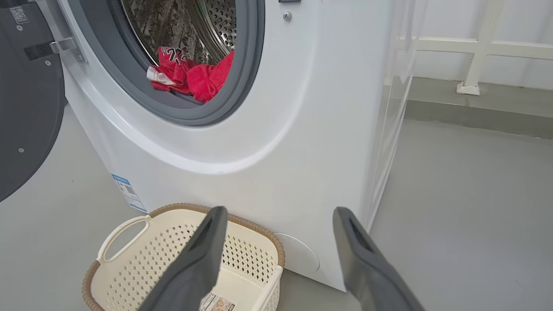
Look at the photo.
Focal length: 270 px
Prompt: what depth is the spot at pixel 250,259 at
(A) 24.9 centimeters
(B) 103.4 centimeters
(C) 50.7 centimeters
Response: (C)

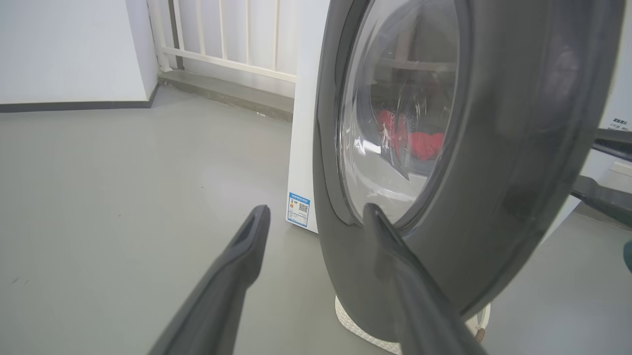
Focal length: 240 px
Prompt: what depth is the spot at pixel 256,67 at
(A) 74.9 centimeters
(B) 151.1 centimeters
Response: (B)

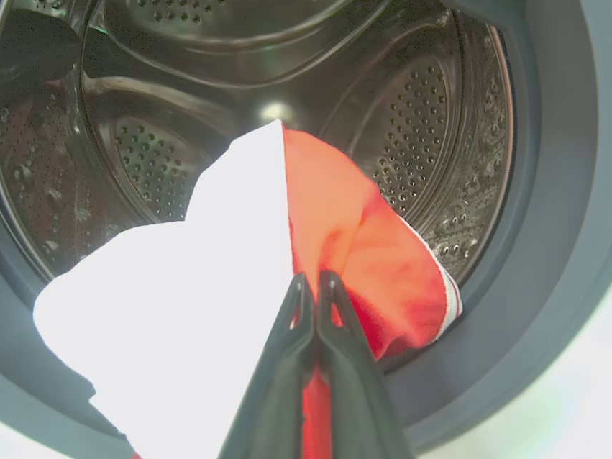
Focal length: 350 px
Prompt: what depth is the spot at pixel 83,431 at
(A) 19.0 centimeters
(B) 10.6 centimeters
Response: (A)

